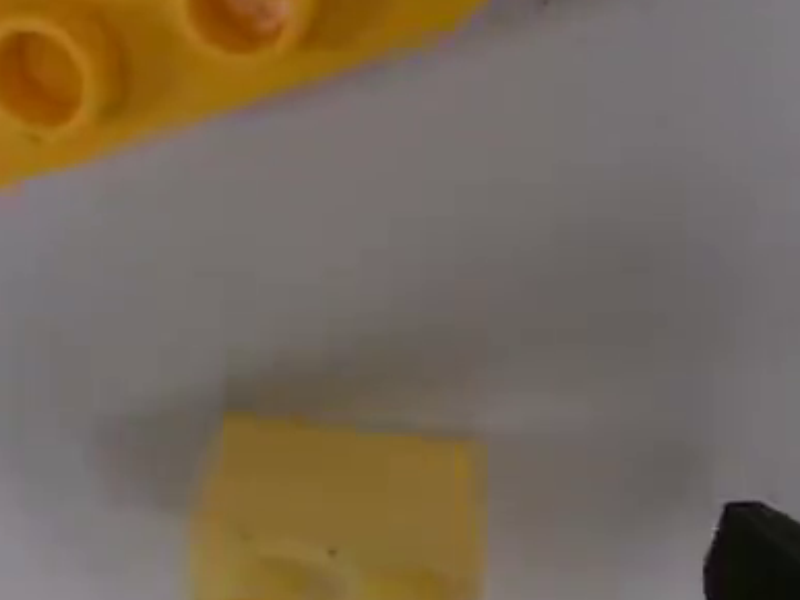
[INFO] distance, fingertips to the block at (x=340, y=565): 1.1 cm.
